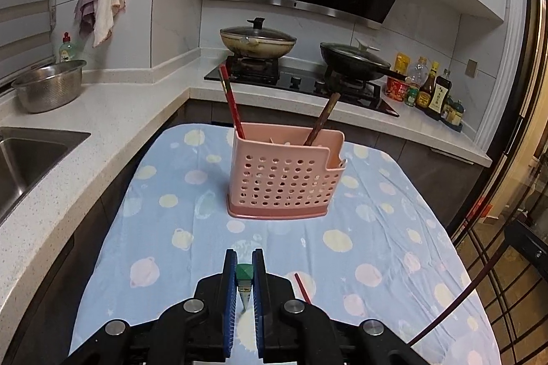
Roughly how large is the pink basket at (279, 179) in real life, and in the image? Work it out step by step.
True span ≈ 15.6 cm
Edge pixels: (282, 219), (291, 126)
Span in pixels = √((291 - 282)² + (219 - 126)²) = 93 px
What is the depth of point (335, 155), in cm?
42.1
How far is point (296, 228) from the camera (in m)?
0.421
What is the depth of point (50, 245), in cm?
27.0
